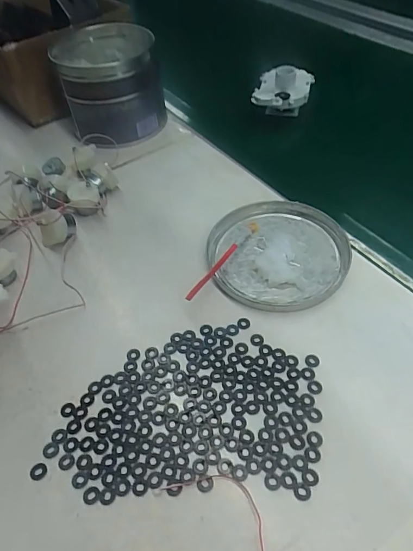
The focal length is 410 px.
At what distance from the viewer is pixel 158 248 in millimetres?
405

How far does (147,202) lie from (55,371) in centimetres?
21.5

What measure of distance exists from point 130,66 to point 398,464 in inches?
18.36

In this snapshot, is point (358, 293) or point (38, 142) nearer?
point (358, 293)

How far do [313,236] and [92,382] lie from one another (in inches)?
9.68

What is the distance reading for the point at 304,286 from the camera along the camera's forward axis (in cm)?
36.3

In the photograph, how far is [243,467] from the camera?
0.27 metres

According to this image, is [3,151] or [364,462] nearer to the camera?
[364,462]

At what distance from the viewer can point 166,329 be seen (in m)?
0.34

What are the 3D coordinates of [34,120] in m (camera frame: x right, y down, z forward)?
(-0.232, -0.209, 0.546)

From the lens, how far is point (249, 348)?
0.32 metres

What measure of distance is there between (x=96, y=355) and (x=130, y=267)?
3.79 inches

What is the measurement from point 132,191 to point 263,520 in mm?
351

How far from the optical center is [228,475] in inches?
10.38

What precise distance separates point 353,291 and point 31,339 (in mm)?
276

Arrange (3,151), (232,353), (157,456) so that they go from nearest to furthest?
(157,456)
(232,353)
(3,151)

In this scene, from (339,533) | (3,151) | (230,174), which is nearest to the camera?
(339,533)

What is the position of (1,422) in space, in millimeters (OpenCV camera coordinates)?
(-150, 107, 296)

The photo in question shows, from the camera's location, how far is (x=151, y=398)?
0.30m

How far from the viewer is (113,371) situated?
0.32 metres

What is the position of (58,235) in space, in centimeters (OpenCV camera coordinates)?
(-14.4, -3.9, 39.6)

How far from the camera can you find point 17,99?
1.763ft

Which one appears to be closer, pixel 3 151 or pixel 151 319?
pixel 151 319
